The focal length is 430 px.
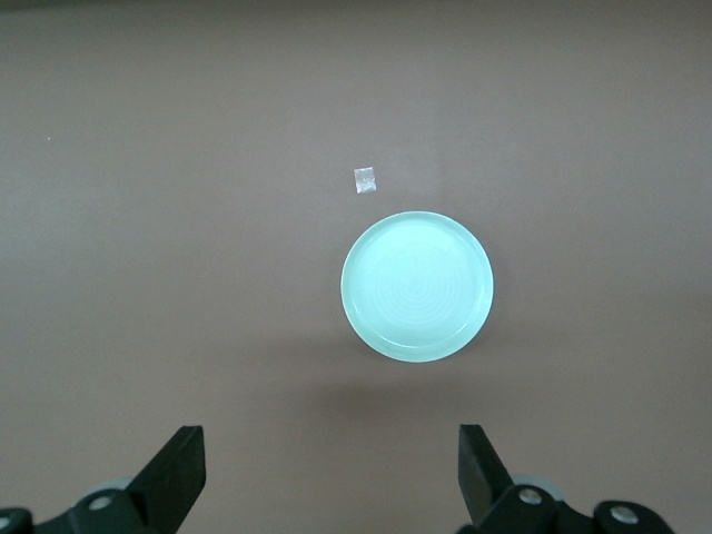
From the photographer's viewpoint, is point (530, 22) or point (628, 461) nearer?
point (530, 22)

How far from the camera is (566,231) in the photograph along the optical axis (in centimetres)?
51.9

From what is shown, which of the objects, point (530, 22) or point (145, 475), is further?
point (530, 22)

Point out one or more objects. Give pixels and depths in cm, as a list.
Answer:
- small square scrap (364, 179): 53.3 cm
- green plate (417, 287): 53.1 cm

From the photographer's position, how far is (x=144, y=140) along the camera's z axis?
0.55 metres

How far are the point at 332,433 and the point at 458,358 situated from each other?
0.628ft

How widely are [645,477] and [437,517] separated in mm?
266

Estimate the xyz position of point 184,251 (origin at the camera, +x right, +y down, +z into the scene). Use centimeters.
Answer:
(-22.7, -2.6, 55.6)

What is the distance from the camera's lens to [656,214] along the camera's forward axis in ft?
1.67

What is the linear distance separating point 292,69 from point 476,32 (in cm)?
22.5

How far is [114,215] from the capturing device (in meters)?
0.56

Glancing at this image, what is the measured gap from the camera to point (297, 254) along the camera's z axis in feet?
1.79

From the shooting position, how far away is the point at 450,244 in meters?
0.52

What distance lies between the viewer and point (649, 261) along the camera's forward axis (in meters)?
0.51

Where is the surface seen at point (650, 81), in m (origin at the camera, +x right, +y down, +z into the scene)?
(0.338, -0.221, 0.497)

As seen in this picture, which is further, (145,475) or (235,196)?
(235,196)

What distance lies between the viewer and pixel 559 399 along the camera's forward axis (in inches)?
21.14

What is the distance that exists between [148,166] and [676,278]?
0.67m
